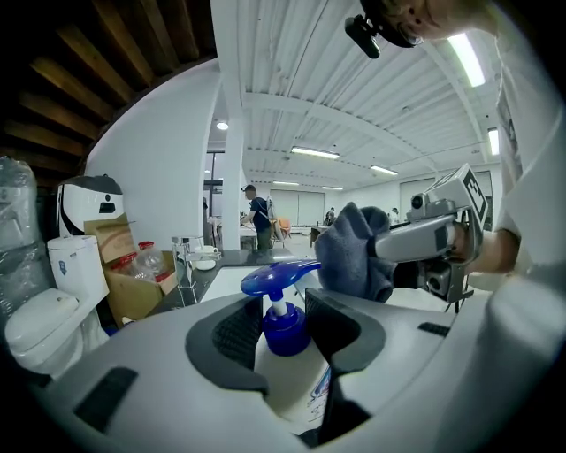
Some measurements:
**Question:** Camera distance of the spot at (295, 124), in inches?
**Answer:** 87.5 inches

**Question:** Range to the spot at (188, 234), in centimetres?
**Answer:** 98.0 centimetres

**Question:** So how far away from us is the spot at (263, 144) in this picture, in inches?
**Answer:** 119.9 inches

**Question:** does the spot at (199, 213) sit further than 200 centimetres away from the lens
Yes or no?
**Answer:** no

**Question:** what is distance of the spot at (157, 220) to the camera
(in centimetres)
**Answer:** 88.9 centimetres

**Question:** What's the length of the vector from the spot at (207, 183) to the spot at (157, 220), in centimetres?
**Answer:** 596.6 centimetres

